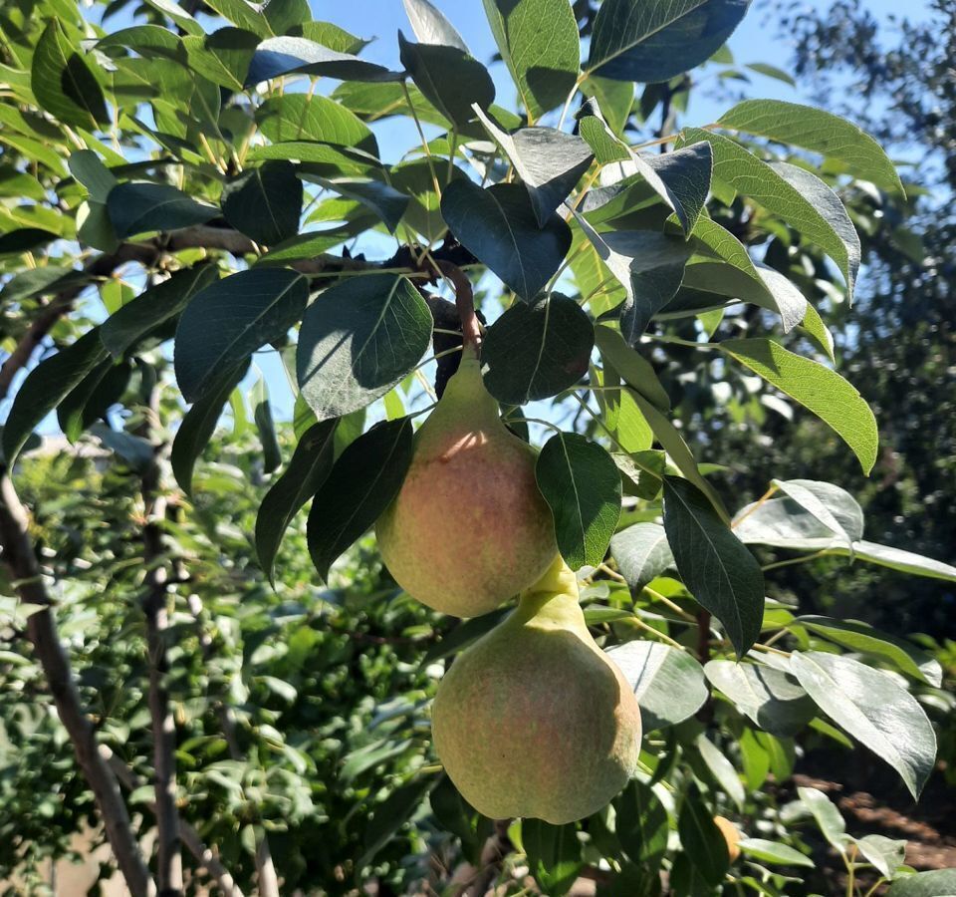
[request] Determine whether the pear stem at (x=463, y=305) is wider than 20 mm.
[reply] No
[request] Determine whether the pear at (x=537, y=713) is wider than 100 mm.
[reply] No
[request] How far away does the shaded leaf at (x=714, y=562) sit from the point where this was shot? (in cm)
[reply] 52 cm
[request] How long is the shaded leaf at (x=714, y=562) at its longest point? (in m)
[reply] 0.07 m
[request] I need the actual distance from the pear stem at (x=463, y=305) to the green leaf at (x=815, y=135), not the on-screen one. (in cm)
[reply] 14 cm
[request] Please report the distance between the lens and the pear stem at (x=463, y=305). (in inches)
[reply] 21 in
